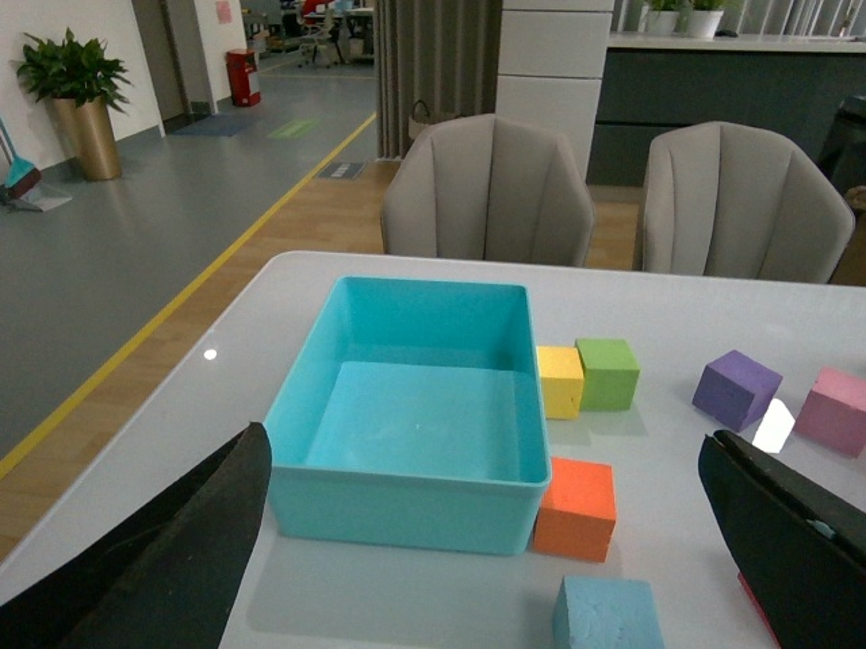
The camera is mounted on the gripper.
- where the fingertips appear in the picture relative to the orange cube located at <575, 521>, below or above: above
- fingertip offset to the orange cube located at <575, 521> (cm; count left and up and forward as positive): -11, -28, 22
